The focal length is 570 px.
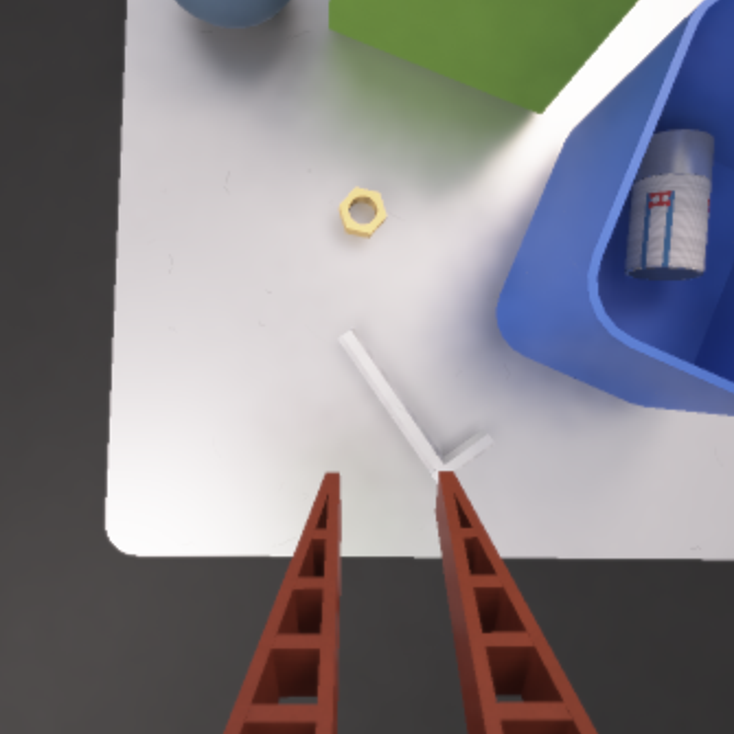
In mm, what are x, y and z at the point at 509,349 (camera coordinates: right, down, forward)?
(56, -8, 228)

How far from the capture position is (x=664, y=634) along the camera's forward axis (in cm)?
23.4

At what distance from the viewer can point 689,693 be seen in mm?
235

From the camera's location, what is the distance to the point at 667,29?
23.5cm

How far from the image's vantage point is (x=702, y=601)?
23.5 cm

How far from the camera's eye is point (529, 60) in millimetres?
199

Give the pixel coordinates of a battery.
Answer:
(671, 207)

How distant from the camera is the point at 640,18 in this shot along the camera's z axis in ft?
0.767

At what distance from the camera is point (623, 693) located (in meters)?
0.232

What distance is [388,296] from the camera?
224 mm

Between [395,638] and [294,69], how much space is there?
0.741 feet

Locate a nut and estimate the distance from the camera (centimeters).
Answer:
(369, 200), 21.9 centimeters

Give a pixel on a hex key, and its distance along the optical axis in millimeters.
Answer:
(408, 417), 218 millimeters

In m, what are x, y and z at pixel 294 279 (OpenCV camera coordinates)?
(-0.029, -0.035, 0.222)
